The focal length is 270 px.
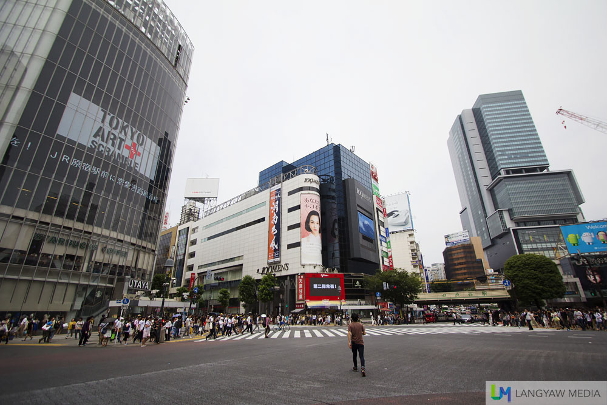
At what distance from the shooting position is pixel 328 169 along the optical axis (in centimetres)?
7169

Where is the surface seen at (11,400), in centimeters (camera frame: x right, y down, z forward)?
(-557, 377, 518)

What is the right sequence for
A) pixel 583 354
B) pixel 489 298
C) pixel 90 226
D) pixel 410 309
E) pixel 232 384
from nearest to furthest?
pixel 232 384 < pixel 583 354 < pixel 90 226 < pixel 489 298 < pixel 410 309

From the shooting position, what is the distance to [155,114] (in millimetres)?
39500

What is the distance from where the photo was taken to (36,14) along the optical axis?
93.9 ft

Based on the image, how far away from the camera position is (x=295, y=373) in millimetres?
7703

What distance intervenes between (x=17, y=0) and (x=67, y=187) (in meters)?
20.4

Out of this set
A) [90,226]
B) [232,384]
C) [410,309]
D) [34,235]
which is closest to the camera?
[232,384]

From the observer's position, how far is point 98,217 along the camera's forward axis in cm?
3139

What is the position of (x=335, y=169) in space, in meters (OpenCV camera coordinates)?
(8.37, -8.45, 70.06)

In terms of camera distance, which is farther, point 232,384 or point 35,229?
point 35,229

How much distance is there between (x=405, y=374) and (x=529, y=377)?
279 cm

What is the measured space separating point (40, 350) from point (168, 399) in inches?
591

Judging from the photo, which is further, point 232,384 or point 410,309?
point 410,309

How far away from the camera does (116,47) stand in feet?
115

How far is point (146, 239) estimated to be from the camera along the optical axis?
124 feet

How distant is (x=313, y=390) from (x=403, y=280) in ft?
157

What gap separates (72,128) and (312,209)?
40.4 metres

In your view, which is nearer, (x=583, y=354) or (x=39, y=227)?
(x=583, y=354)

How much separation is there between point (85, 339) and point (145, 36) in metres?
40.6

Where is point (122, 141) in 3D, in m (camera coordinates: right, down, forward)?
(-22.87, -7.76, 34.44)

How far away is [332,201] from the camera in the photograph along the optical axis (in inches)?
2544

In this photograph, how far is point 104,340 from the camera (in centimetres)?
1756
